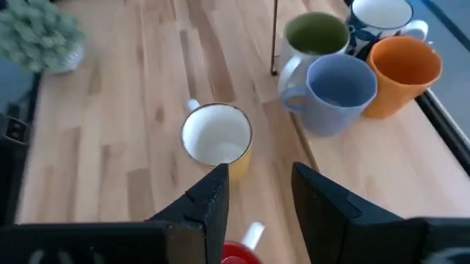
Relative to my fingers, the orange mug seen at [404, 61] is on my right.
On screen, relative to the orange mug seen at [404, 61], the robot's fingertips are lower.
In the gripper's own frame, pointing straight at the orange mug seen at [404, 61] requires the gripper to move up.
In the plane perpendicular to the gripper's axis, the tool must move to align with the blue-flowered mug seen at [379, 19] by 187 millimetres to the right and 89 millimetres up.
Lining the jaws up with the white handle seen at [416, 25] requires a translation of 237 millimetres to the right and 81 millimetres up.
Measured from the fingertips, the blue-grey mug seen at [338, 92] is 303 millimetres away.
